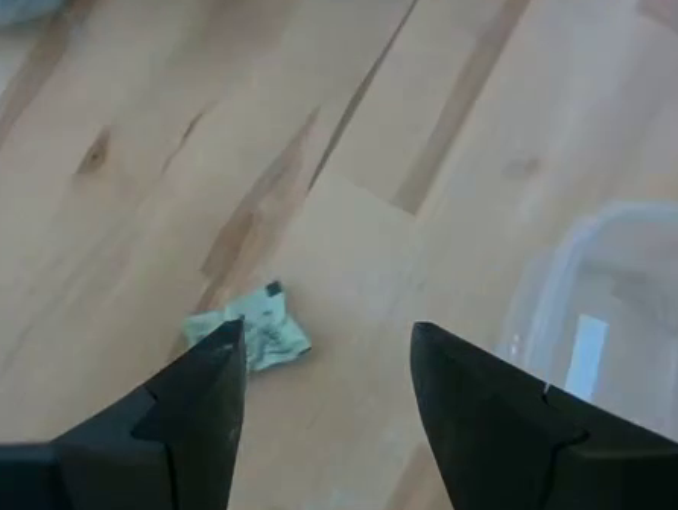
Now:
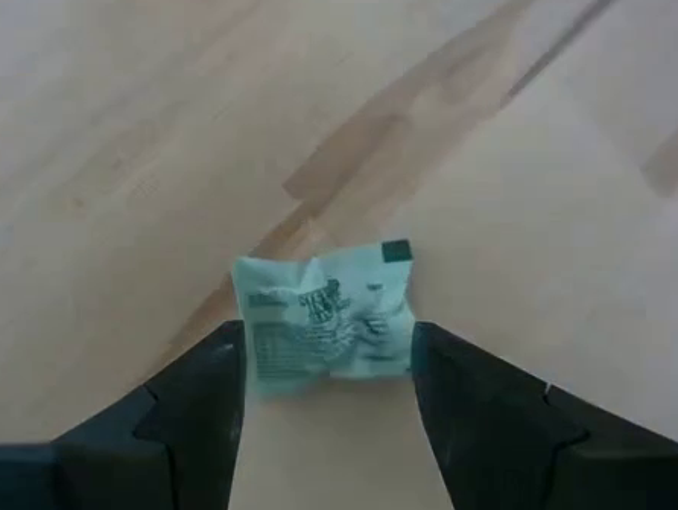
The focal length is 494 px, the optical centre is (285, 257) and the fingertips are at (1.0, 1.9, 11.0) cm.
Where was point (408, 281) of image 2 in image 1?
[285, 304]
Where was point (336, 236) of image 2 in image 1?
[237, 290]
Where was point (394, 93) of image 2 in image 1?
[247, 201]
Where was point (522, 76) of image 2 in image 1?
[314, 173]
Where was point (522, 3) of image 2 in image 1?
[302, 135]
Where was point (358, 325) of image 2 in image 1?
[262, 336]
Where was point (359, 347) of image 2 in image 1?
[266, 348]
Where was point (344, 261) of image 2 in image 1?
[245, 302]
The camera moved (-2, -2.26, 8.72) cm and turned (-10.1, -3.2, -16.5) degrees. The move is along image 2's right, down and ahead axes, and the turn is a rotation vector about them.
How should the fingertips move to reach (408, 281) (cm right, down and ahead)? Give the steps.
In image 1: (285, 304)
Lens distortion: small
Corrected for the turn = (285, 304) rotated by (10.1, 3.2, 16.5) degrees = (311, 220)
Disparity in x = 311 - 408 = -97 px
Pixels from centre = 311 - 285 = 26 px
Depth = (focal length × move right - pixels from centre × move ahead) / disparity = (494 × (-2) - 26 × 8.72) / (-97) = (-988 - 226.72) / (-97) = -1214.72 / (-97) = 12.5 cm
Right of the camera = (x - centre x) × depth / focal length = (408 - 285) × 12.5 / 494 = 3.1 cm
Down from the camera = (y - centre y) × depth / focal length = (281 - 257) × 12.5 / 494 = 0.6 cm
From the fingertips = (right, down, depth) - fingertips = (3.1, 0.6, 12.5) - (1.0, 1.9, 11.0) = (2.1, -1.3, 1.5) cm
Between the fingers? no
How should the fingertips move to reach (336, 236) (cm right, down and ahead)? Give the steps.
In image 1: (237, 290)
Lens distortion: small
Corrected for the turn = (237, 290) rotated by (10.1, 3.2, 16.5) degrees = (269, 193)
Disparity in x = 269 - 336 = -67 px
Pixels from centre = 269 - 285 = -16 px
Depth = (focal length × move right - pixels from centre × move ahead) / disparity = (494 × (-2) - (-16) × 8.72) / (-67) = (-988 - (-139.52)) / (-67) = -848.48 / (-67) = 12.7 cm
Right of the camera = (x - centre x) × depth / focal length = (336 - 285) × 12.7 / 494 = 1.3 cm
Down from the camera = (y - centre y) × depth / focal length = (236 - 257) × 12.7 / 494 = -0.5 cm
From the fingertips = (right, down, depth) - fingertips = (1.3, -0.5, 12.7) - (1.0, 1.9, 11.0) = (0.3, -2.4, 1.7) cm
Between the fingers? no
